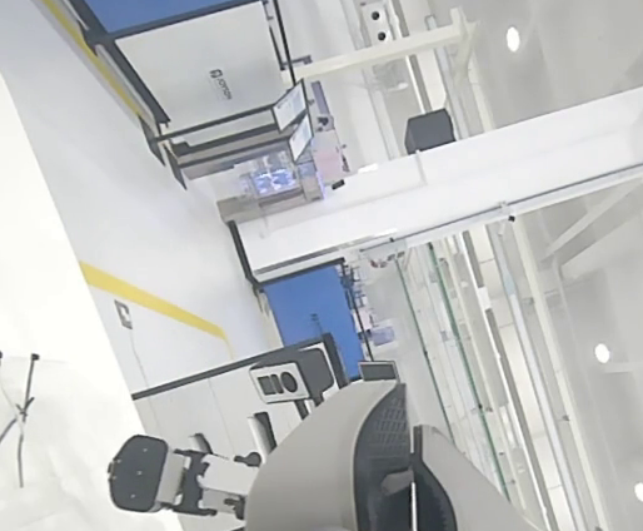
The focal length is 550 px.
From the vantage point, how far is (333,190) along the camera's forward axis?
139.71 inches

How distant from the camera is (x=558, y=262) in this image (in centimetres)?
454.3

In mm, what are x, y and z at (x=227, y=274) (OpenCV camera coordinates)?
(-484, 105, 3221)

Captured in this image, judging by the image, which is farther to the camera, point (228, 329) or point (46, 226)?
point (228, 329)

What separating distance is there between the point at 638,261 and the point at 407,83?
2254 millimetres

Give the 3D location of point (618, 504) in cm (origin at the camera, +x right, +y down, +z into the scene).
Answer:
(247.0, 195.8, 398.1)

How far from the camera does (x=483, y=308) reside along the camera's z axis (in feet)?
15.071

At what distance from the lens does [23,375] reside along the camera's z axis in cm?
48.2

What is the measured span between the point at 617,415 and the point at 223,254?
323.1 cm

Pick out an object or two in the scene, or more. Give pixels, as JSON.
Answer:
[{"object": "loose ties", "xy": [28, 397]}]

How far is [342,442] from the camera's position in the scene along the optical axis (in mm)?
101

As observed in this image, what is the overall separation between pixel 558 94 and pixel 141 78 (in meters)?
2.883

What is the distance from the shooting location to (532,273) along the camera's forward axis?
4.553 meters

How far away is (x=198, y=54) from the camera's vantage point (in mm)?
2715

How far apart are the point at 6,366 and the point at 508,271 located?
458.0 centimetres

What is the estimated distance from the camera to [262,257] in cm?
351.1

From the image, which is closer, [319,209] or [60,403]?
[60,403]

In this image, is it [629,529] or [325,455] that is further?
[629,529]
